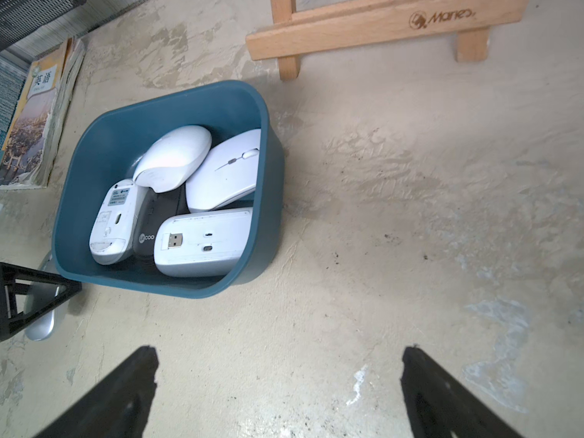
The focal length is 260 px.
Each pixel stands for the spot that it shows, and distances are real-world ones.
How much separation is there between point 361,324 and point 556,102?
0.645 ft

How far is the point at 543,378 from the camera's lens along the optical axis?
0.160 metres

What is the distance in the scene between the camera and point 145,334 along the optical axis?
0.890 feet

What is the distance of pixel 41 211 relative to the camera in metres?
0.402

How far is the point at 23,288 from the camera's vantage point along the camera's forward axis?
0.855 feet

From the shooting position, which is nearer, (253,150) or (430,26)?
(430,26)

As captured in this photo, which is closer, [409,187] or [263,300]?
[409,187]

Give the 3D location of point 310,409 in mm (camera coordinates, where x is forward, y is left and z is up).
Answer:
(200, -13, -135)

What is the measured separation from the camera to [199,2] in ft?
1.195

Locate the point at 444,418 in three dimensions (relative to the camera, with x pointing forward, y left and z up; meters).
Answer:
(0.075, -0.042, -0.052)

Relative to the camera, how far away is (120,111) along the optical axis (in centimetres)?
26.7

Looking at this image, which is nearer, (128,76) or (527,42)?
(527,42)

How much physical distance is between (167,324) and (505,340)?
0.280 m

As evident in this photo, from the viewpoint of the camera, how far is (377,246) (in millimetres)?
208

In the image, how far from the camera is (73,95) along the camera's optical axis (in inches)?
17.53

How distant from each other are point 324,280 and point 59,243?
27.8 cm

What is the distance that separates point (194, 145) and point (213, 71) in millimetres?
132
